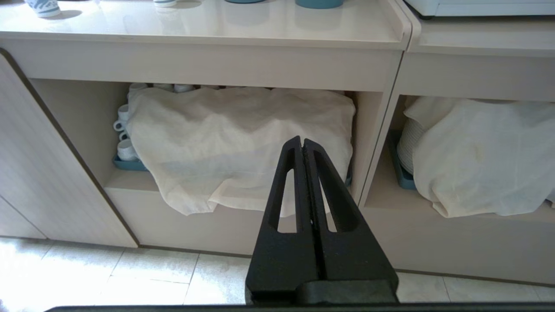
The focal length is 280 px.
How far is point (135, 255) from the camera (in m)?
1.16
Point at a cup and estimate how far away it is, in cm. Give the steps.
Location: (128, 155)
Edges: (121, 141), (130, 161)
Size in pixels = √((130 − 121)² + (161 − 141)²) = 22 px
True size ≈ 7.2 cm
Distance = focal length × true size / size in pixels = 280 × 7.2 / 22 = 91.6 cm
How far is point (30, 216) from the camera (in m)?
1.08
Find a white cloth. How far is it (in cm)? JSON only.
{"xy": [209, 133], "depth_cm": 85.3}
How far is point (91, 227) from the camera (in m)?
1.07
